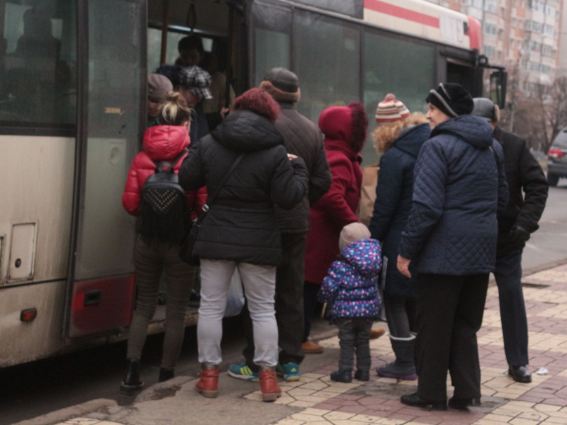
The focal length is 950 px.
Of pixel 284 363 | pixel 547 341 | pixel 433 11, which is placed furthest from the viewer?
pixel 433 11

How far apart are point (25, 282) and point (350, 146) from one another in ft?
7.99

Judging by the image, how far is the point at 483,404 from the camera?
5466 millimetres

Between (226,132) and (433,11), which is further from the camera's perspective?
(433,11)

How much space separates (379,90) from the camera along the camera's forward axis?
29.3 ft

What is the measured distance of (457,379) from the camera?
5.27 m

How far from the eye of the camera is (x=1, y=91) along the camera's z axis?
5.03 meters

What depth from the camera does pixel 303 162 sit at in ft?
18.1

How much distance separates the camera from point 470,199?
5071 mm

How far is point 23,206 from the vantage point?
5.13 meters

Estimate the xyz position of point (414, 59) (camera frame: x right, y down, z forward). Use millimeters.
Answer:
(1321, -1541, 9517)

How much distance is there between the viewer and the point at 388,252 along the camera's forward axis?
6079 millimetres

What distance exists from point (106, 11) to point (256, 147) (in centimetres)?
126

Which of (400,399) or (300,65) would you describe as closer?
(400,399)

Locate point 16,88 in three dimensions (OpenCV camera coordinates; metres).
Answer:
(-1.44, -0.67, 5.13)

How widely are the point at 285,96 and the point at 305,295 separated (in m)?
1.52

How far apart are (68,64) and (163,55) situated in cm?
276

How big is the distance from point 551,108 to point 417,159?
74.5 metres

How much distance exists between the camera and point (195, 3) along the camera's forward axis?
8.75m

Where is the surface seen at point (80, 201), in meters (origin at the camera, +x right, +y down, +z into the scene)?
(-1.17, -0.06, 5.44)

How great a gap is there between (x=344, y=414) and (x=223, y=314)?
3.05 ft

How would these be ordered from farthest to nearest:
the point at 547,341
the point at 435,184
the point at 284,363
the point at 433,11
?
the point at 433,11
the point at 547,341
the point at 284,363
the point at 435,184

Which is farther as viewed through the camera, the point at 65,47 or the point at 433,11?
the point at 433,11
